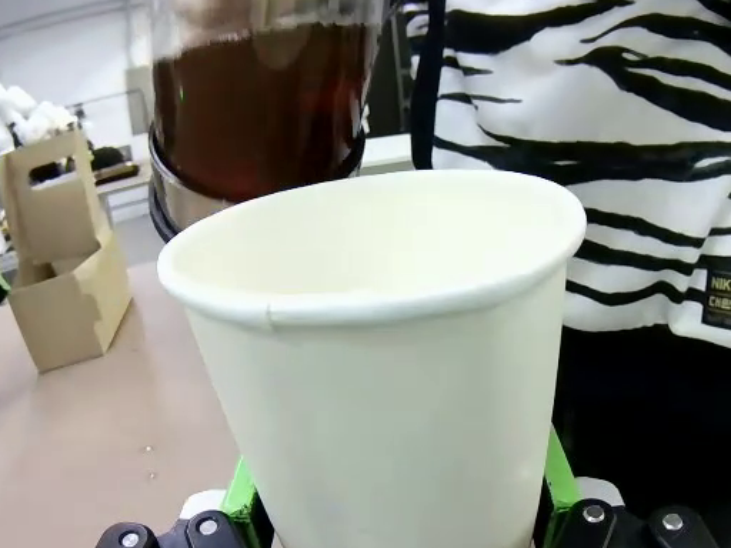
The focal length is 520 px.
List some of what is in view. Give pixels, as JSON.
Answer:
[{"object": "dark reddish-brown drink", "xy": [257, 112]}]

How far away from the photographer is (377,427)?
0.071m

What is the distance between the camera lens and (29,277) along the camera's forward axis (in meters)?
0.485

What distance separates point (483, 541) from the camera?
8.7cm

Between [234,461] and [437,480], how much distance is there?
0.874 feet

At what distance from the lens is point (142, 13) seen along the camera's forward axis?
5335 mm

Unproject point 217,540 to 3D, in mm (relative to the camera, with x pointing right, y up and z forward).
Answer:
(-29, -51, 89)

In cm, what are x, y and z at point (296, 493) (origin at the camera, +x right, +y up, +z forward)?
(-1.2, -3.8, 8.4)

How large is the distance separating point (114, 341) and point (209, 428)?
0.222m

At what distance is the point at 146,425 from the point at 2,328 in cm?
40.0

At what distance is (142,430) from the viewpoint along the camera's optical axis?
0.350 m

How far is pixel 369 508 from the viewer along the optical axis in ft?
0.261

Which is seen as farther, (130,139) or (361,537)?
(130,139)

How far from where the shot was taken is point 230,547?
0.087 meters

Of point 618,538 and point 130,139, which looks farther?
point 130,139

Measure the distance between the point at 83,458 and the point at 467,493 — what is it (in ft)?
1.120

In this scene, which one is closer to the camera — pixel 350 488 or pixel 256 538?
pixel 350 488

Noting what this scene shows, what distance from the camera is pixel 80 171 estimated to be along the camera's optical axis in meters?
0.468
